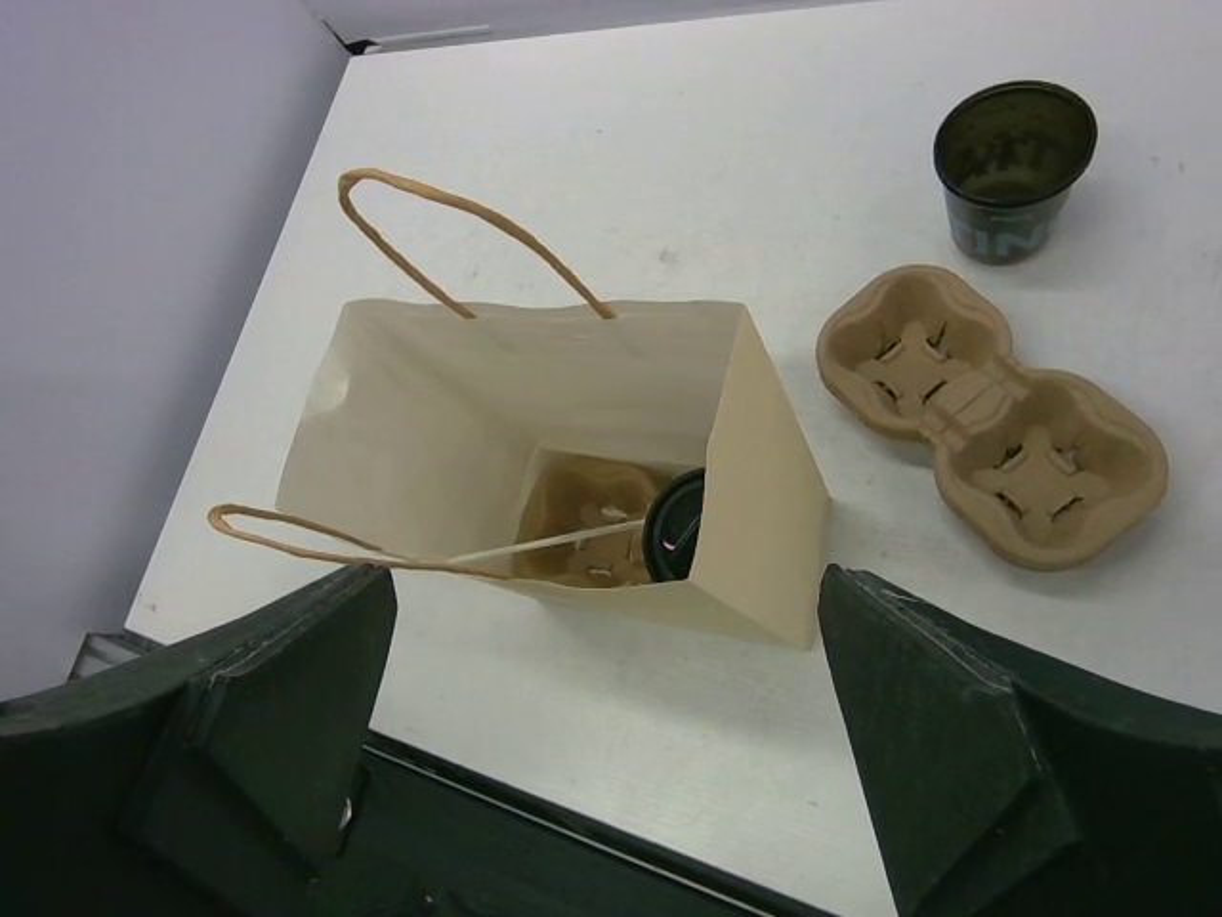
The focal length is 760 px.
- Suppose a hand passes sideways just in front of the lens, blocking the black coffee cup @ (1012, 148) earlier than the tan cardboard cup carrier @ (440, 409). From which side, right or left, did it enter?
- right
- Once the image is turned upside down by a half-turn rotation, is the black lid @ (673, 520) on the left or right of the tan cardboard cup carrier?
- left
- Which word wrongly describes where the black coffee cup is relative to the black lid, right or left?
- left
